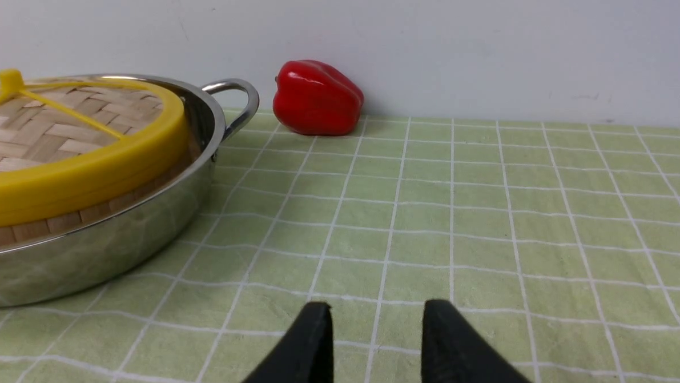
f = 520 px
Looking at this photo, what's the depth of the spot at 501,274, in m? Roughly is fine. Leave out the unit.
0.33
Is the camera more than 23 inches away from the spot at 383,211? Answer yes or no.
No.
